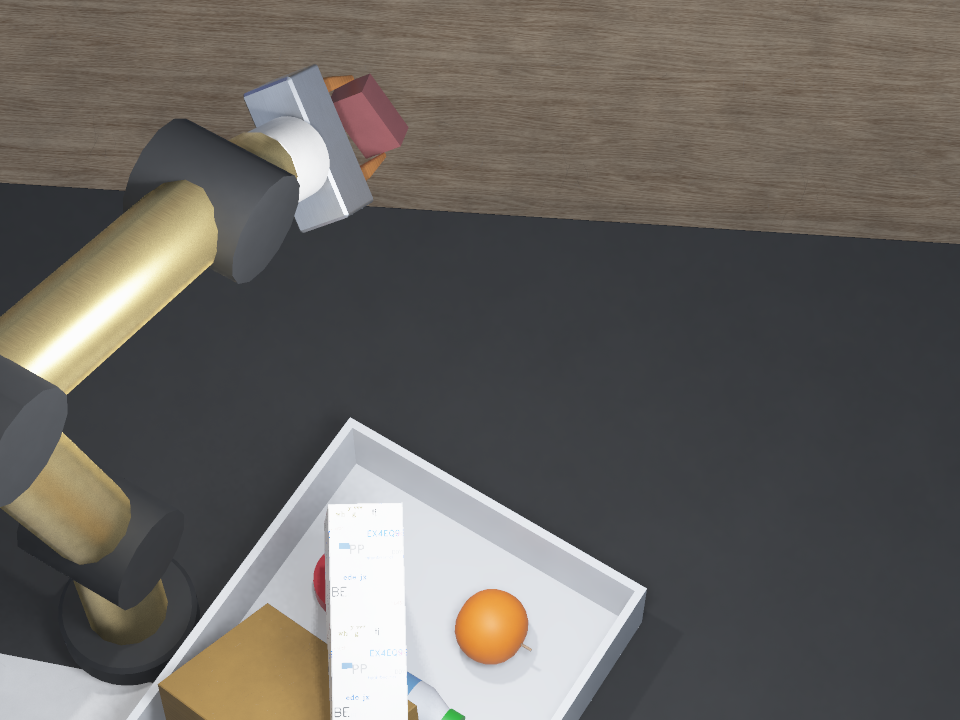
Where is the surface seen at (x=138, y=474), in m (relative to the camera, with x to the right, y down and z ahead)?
(-0.305, 0.102, 2.177)

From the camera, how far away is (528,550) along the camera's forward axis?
6.912 feet

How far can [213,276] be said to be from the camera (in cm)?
227.3

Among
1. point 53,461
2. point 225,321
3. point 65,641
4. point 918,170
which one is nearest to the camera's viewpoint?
point 53,461

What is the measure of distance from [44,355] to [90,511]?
0.680ft

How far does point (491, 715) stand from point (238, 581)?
0.797 ft

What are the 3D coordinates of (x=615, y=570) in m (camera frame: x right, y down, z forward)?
(0.114, 0.177, 2.051)

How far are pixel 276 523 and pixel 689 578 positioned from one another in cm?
36.5

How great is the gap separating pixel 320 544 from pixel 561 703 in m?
0.28

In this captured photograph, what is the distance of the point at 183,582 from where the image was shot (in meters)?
2.09

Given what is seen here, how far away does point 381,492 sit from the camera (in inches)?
85.21

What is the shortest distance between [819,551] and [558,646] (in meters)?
0.25

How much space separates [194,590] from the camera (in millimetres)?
2090

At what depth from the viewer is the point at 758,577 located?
213.0 cm

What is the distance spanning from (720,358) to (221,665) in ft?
1.84

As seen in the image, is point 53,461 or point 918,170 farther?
point 918,170

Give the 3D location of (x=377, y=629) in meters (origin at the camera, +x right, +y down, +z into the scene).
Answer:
(-0.078, 0.204, 1.846)

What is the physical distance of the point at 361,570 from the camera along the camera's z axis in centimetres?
185.1

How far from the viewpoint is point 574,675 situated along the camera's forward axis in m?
2.08

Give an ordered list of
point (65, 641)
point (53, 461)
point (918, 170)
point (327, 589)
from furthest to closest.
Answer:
point (918, 170) → point (65, 641) → point (327, 589) → point (53, 461)

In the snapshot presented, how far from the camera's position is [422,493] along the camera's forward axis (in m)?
2.14

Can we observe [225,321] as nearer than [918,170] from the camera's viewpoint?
Yes

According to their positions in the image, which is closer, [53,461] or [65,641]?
[53,461]
